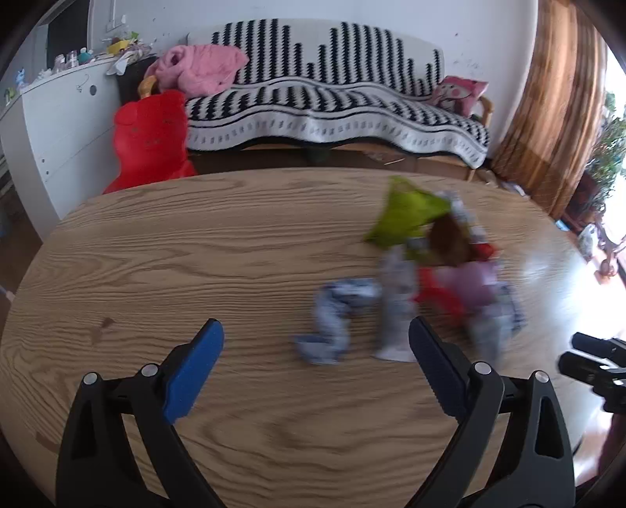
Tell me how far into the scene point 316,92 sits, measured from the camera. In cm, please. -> 83.8 cm
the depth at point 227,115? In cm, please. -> 76.3 cm
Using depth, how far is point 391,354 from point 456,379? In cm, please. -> 12.9 cm
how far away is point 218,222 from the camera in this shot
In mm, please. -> 289 mm
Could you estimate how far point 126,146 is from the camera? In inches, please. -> 26.2 in
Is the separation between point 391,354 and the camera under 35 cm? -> Yes
